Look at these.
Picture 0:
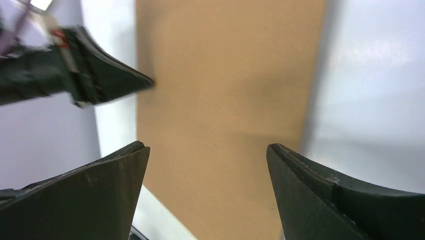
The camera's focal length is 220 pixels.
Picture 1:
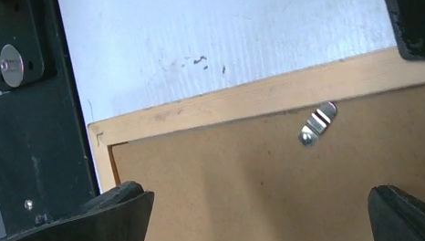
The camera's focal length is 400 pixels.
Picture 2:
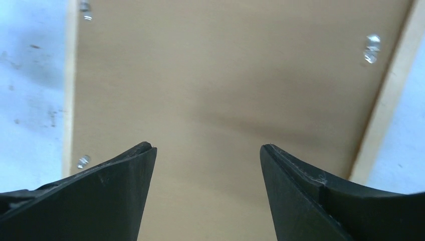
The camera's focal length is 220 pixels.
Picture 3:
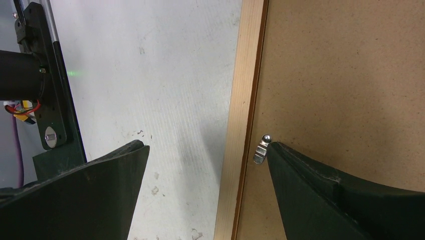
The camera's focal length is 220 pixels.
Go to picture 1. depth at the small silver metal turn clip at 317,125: 0.164 meters
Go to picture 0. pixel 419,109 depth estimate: 0.135 meters
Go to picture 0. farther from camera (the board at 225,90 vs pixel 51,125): Pixel 51,125
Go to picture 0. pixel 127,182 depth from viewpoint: 0.113 meters
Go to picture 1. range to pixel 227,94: 0.189 meters
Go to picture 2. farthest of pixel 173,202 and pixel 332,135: Pixel 173,202
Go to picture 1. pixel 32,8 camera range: 0.283 meters
